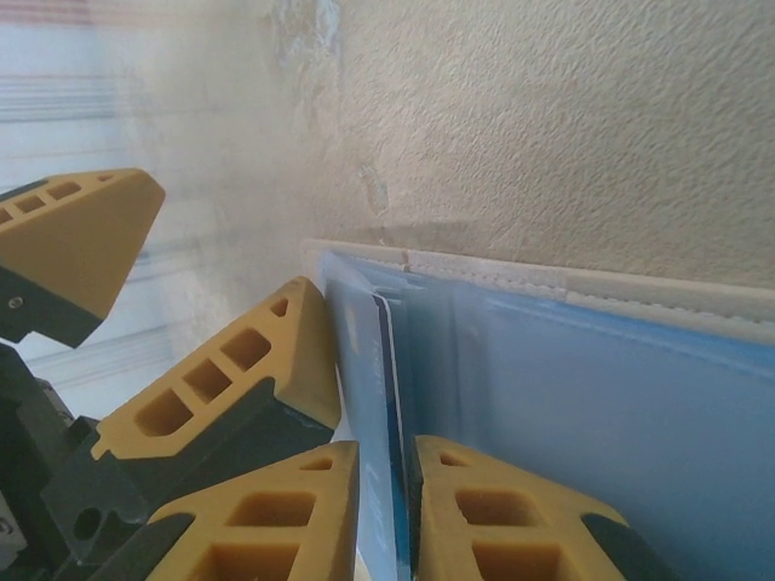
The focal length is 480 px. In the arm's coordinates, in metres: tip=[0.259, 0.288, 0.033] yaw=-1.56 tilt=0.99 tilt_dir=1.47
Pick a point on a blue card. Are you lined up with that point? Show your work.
Blue card: pixel (389, 375)
Where the gripper would land if lowered vertically: (456, 428)
Gap right in the picture ≈ -0.018 m
Gap up in the picture ≈ 0.005 m
Picture right, in the arm's axes = (cos(yaw), sin(yaw)) = (cos(-1.56), sin(-1.56)) = (0.011, -1.000)
Picture up, in the arm's axes = (-sin(yaw), cos(yaw)) = (1.000, 0.011)
Move = gap right × picture right + gap up × picture up = -0.018 × (0.011, -1.000) + 0.005 × (1.000, 0.011) = (0.005, 0.018) m
New position = tip + move = (0.259, 0.288) + (0.005, 0.018) = (0.264, 0.306) m
Length of the move = √(0.005² + 0.018²) = 0.019 m
Lined up (within 0.02 m)? 0.019 < 0.02, so yes
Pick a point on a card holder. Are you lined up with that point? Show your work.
Card holder: pixel (606, 387)
Where the gripper would land if lowered vertically: (456, 428)
Gap right in the picture ≈ 0.030 m
Gap up in the picture ≈ 0.027 m
Picture right, in the arm's axes = (cos(yaw), sin(yaw)) = (cos(-1.56), sin(-1.56)) = (0.011, -1.000)
Picture up, in the arm's axes = (-sin(yaw), cos(yaw)) = (1.000, 0.011)
Move = gap right × picture right + gap up × picture up = 0.030 × (0.011, -1.000) + 0.027 × (1.000, 0.011) = (0.027, -0.030) m
New position = tip + move = (0.259, 0.288) + (0.027, -0.030) = (0.286, 0.258) m
Length of the move = √(0.027² + (-0.030)²) = 0.040 m
Lined up (within 0.02 m)? 0.040 ≥ 0.02, so no
